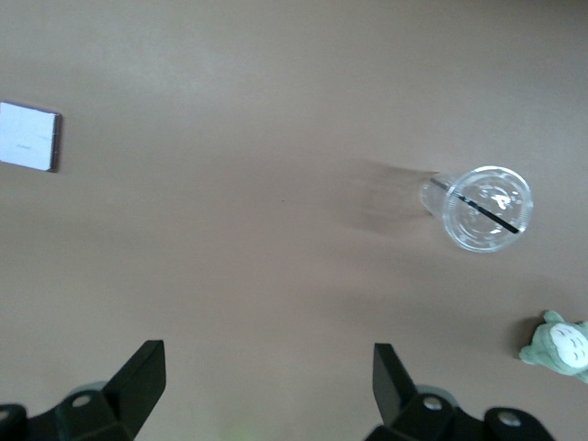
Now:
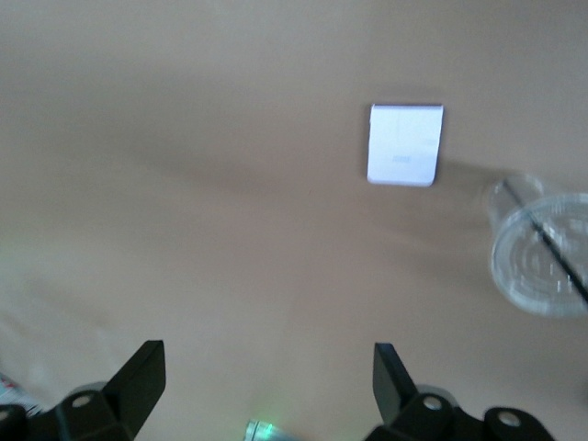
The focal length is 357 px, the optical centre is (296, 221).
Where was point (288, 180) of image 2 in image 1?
[262, 194]
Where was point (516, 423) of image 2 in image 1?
on the gripper
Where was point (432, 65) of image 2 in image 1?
[372, 97]
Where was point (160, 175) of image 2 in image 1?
[134, 199]
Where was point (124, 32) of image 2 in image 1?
[105, 69]
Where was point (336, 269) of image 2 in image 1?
[309, 270]
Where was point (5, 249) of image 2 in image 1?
out of view
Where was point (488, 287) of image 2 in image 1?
[430, 266]
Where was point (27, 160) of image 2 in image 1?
out of view
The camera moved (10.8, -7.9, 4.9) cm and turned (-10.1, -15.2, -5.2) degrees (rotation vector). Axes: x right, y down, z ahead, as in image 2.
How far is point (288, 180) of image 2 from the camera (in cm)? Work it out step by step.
Match in image 1: (262, 194)
Lens distortion: small
Without the rotation = (262, 194) rotated by (10.1, 15.2, 5.2) degrees = (364, 130)
Shift in x = 364 - 288 = 76 px
Pixels from centre = 364 - 296 = 68 px
Depth = (focal length · move right - pixels from centre · move ahead) / shift = (357 · 10.8 - 68 · 4.9) / 76 = (3855.6 - 333.2) / 76 = 3522.4 / 76 = 46.3 cm
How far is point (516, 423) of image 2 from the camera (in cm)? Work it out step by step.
Match in image 1: it moves with the camera, so can't triangulate
Depth ≈ 9.3 cm
